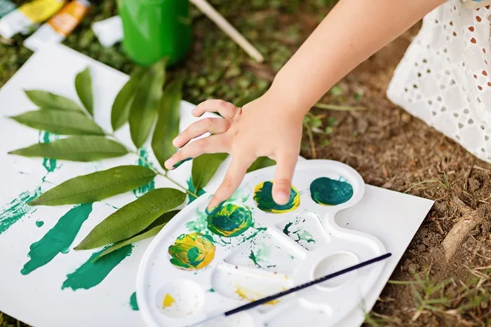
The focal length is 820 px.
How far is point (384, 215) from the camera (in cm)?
67.7
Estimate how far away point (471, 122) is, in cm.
72.0
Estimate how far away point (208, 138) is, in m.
0.640
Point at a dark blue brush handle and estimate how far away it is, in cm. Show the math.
Pixel: (304, 285)
Opposite edges: (224, 314), (391, 254)
Size in pixels = sqrt((391 - 224)^2 + (314 - 254)^2) = 177 px
Real size: about 13.3 cm
Distance = focal length * real size / size in pixels = 820 * 13.3 / 177 = 61.6 cm
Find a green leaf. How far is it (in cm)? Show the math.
Pixel: (96, 186)
Opposite edges: (29, 203), (153, 172)
Size in pixels = sqrt((153 - 29)^2 + (203 - 172)^2) = 128 px
Real size: about 10.8 cm
Distance = focal length * real size / size in pixels = 820 * 10.8 / 128 = 69.2 cm
